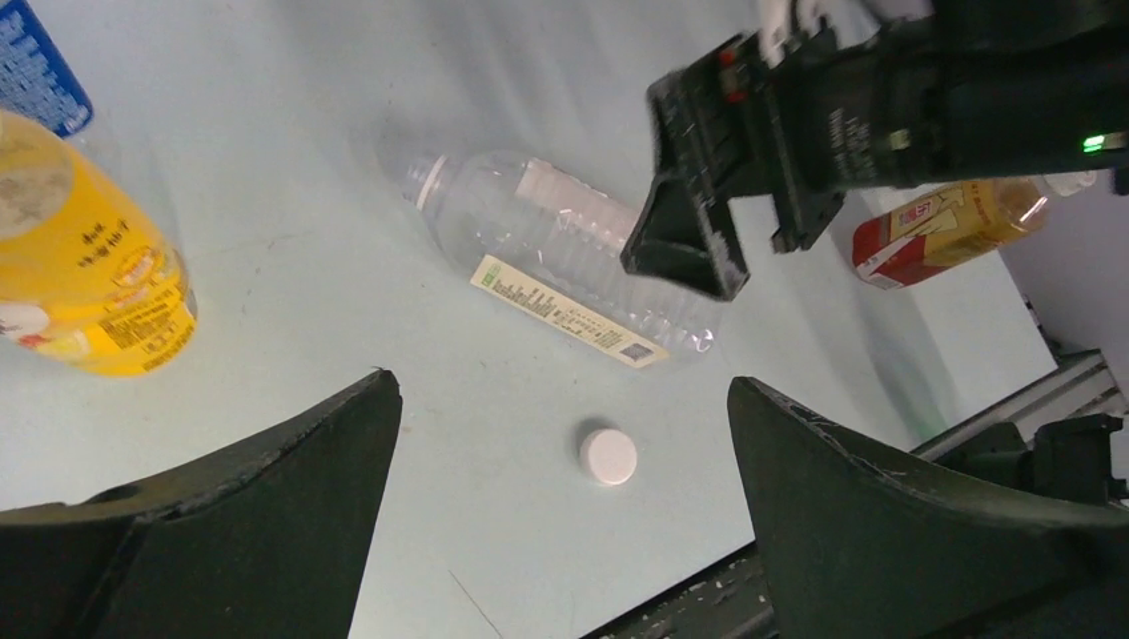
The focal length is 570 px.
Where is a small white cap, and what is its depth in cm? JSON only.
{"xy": [609, 458], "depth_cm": 40.2}
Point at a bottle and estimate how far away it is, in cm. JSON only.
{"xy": [530, 232], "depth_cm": 37.0}
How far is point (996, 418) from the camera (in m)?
0.57
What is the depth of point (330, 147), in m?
0.40
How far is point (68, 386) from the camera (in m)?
0.31
